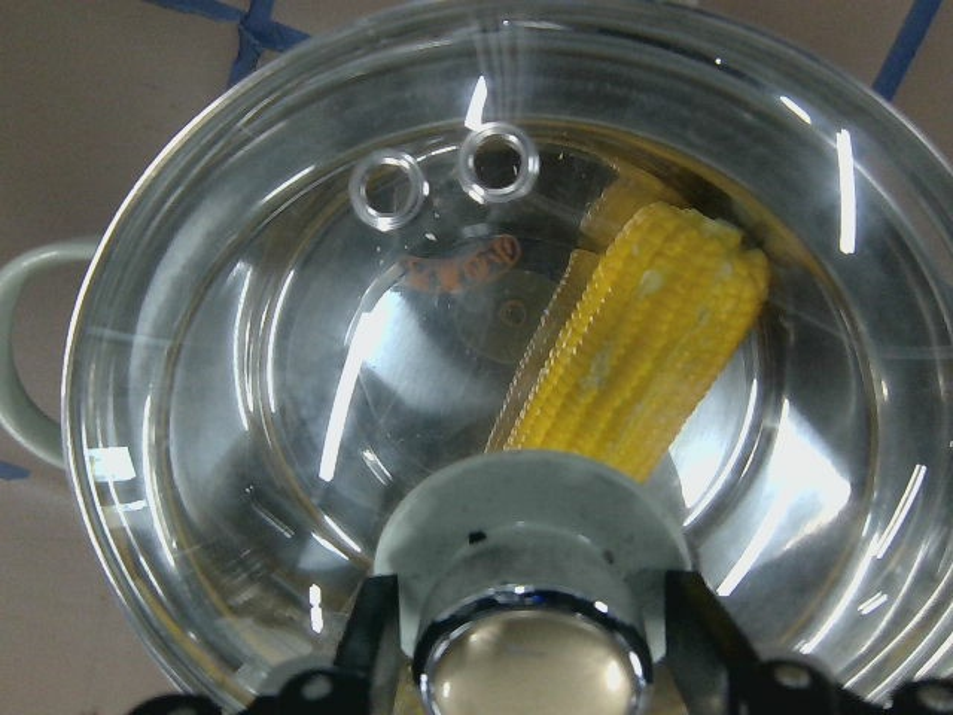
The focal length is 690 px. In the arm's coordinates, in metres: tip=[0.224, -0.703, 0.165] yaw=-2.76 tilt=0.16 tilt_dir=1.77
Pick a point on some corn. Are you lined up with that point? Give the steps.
Corn: at (673, 297)
Going straight down, the gripper lands at: (530, 606)
Gap right in the picture: about 0.046 m
Gap up in the picture: about 0.059 m
Picture right, in the arm's axes = (cos(yaw), sin(yaw)) = (cos(-2.76), sin(-2.76)) = (-0.928, -0.372)
Picture up, in the arm's axes = (-sin(yaw), cos(yaw)) = (0.372, -0.928)
Move = gap right * picture right + gap up * picture up = 0.046 * (-0.928, -0.372) + 0.059 * (0.372, -0.928) = (-0.021, -0.072) m
Target = tip + move = (0.224, -0.703) + (-0.021, -0.072) = (0.203, -0.775) m
Distance to move = sqrt((-0.021)^2 + (-0.072)^2) = 0.075 m
Lined up (within 0.02 m)? 0.075 >= 0.02, so no
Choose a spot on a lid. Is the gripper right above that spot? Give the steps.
Lid: at (322, 283)
Going straight down, the gripper lands at: (530, 606)
Gap right in the picture: about -0.073 m
Gap up in the picture: about 0.058 m
Picture right, in the arm's axes = (cos(yaw), sin(yaw)) = (cos(-2.76), sin(-2.76)) = (-0.928, -0.372)
Picture up, in the arm's axes = (-sin(yaw), cos(yaw)) = (0.372, -0.928)
Move = gap right * picture right + gap up * picture up = -0.073 * (-0.928, -0.372) + 0.058 * (0.372, -0.928) = (0.089, -0.027) m
Target = tip + move = (0.224, -0.703) + (0.089, -0.027) = (0.313, -0.730) m
Distance to move = sqrt(0.089^2 + (-0.027)^2) = 0.093 m
Lined up (within 0.02 m)? 0.093 >= 0.02, so no
